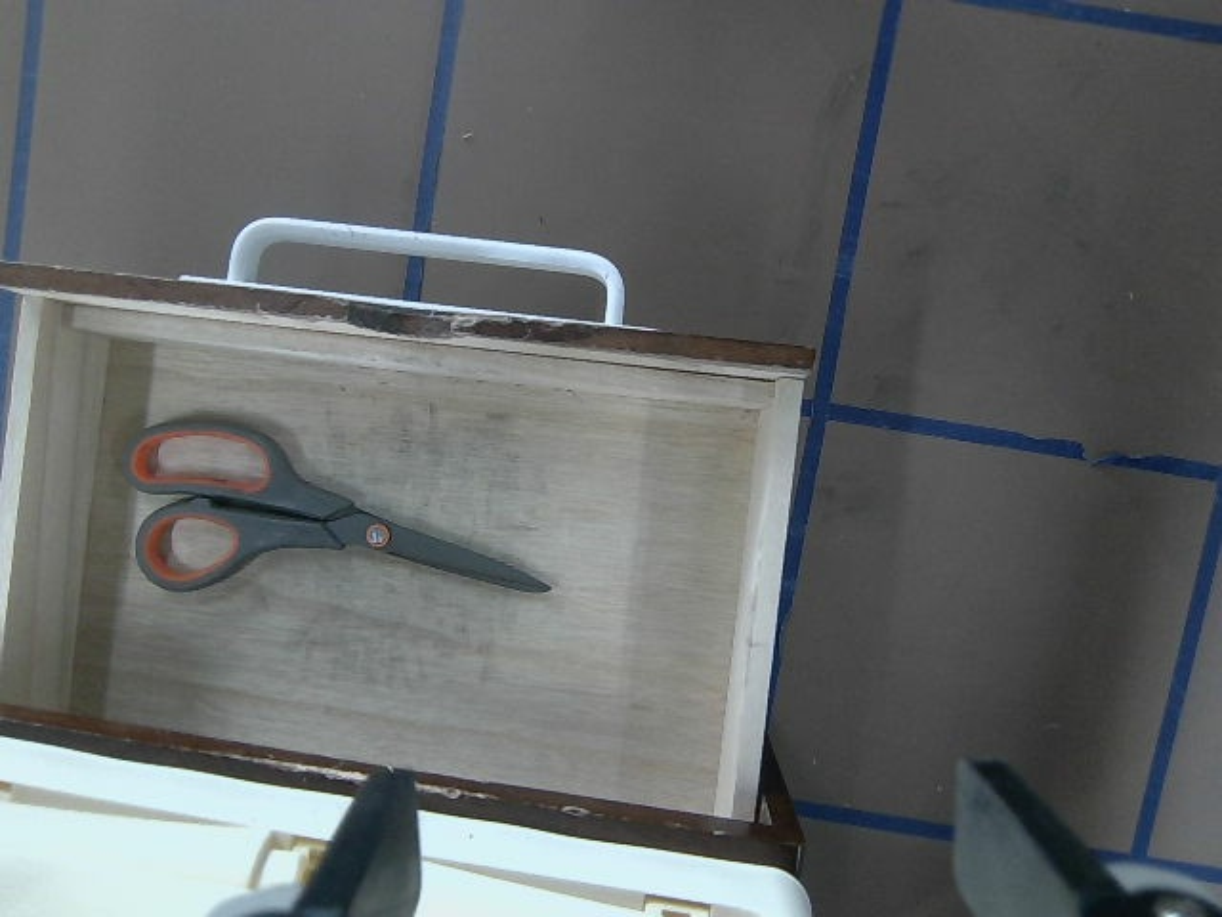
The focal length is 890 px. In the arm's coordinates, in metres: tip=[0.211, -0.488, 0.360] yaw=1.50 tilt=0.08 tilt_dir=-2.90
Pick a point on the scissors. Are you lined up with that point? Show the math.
Scissors: at (270, 511)
Spot straight below the gripper: (659, 572)
Offset right in the picture ≈ -0.176 m
Offset up in the picture ≈ 0.032 m
Picture right, in the arm's axes = (cos(yaw), sin(yaw)) = (cos(1.50), sin(1.50)) = (0.071, 0.997)
Picture up, in the arm's axes = (-sin(yaw), cos(yaw)) = (-0.997, 0.071)
Move = offset right × picture right + offset up × picture up = -0.176 × (0.071, 0.997) + 0.032 × (-0.997, 0.071) = (-0.044, -0.173) m
New position = tip + move = (0.211, -0.488) + (-0.044, -0.173) = (0.167, -0.661) m
Length of the move = √((-0.044)² + (-0.173)²) = 0.179 m
Lined up (within 0.02 m)? 0.179 ≥ 0.02, so no
